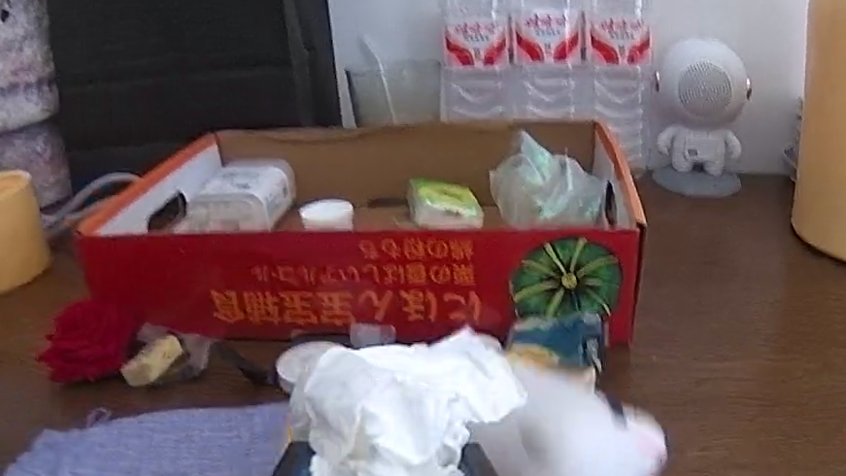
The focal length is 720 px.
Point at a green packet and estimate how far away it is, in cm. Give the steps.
Pixel: (445, 204)
Opposite edges: (408, 204), (479, 204)
Size in the image = 479 - 408 = 71 px
Physical size ≈ 5.5 cm
Distance = focal length · physical size / size in the image = 720 · 5.5 / 71 = 55.8 cm
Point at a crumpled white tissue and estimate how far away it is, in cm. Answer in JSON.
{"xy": [391, 416], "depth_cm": 13.4}
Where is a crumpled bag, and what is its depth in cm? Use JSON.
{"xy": [542, 178], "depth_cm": 49.1}
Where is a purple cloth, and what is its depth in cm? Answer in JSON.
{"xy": [149, 459], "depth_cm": 31.5}
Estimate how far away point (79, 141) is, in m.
0.659
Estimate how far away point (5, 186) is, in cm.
56.8
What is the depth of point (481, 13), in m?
0.591
